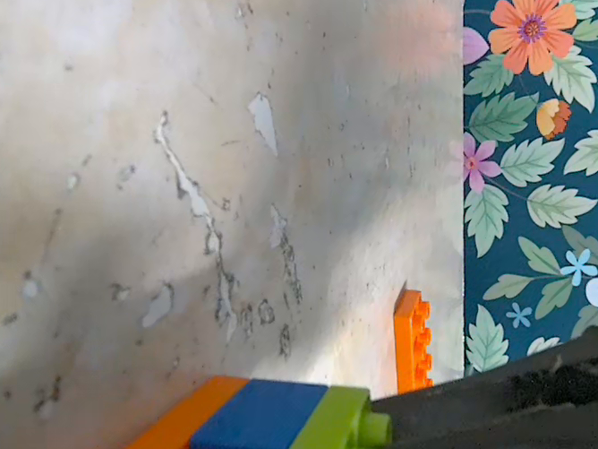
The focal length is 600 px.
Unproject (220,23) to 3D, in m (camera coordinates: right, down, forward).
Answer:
(-0.018, -0.046, 0.149)

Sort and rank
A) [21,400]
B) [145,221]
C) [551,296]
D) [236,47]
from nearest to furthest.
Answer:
[21,400]
[145,221]
[236,47]
[551,296]

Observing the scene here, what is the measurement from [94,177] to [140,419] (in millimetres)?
46

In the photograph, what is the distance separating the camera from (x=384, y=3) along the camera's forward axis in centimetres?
29.2

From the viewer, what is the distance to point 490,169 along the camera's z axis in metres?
0.685

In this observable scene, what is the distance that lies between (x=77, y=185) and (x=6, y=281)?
0.020 meters

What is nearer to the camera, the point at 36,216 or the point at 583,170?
the point at 36,216

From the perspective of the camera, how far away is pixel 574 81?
626 mm

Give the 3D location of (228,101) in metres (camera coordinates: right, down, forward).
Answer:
(-0.017, -0.029, 0.153)

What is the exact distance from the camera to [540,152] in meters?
0.657

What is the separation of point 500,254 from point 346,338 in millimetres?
508

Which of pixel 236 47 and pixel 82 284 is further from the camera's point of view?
pixel 236 47

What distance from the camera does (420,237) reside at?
389 millimetres

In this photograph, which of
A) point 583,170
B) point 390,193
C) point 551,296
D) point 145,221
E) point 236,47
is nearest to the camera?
point 145,221

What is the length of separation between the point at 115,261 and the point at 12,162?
0.091ft

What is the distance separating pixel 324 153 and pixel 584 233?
21.39 inches

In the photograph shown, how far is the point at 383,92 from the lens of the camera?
0.291 metres

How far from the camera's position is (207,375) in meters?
0.147

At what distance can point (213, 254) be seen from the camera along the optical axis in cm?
14.8

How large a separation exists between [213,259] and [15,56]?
0.216 feet

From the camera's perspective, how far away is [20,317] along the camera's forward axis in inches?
3.81

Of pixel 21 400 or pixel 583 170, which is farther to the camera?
pixel 583 170

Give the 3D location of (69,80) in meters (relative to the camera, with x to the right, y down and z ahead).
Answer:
(-0.038, -0.023, 0.104)
